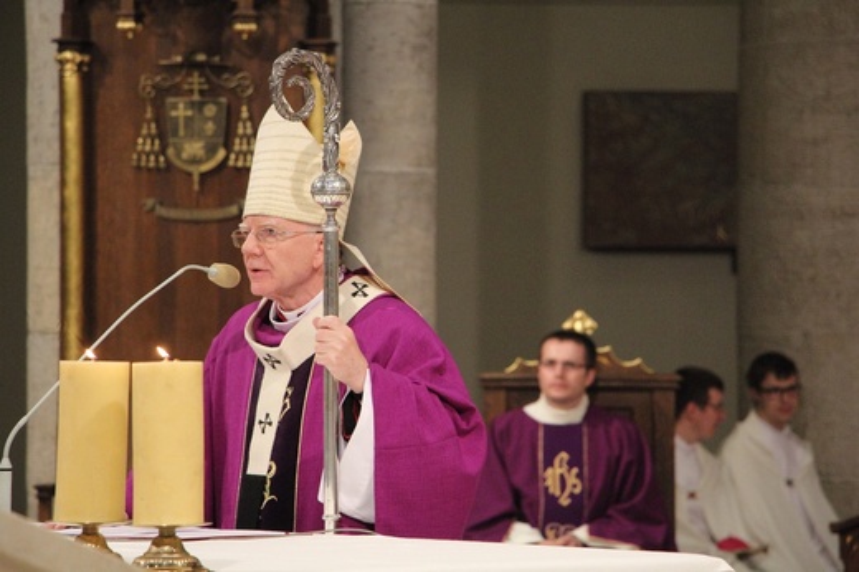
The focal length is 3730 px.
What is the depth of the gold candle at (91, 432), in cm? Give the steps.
Opposite edges: (93, 360), (89, 523)
Real span across the line of sight ≈ 25.0 cm
Span in pixels = √((93 - 89)² + (523 - 360)²) = 163 px
Distance from the camera = focal length × real span / span in pixels = 3730 × 25.0 / 163 = 572.1 cm
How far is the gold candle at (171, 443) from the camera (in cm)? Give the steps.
Opposite edges: (167, 361), (167, 526)
Real span across the line of sight ≈ 24.5 cm
Span in pixels = 526 - 361 = 165 px
Distance from the camera = focal length × real span / span in pixels = 3730 × 24.5 / 165 = 553.8 cm
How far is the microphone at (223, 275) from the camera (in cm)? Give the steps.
Opposite edges: (207, 275), (241, 275)
Real span across the line of sight ≈ 6.7 cm
Span in pixels = 241 - 207 = 34 px
Distance from the camera = focal length × real span / span in pixels = 3730 × 6.7 / 34 = 735.0 cm
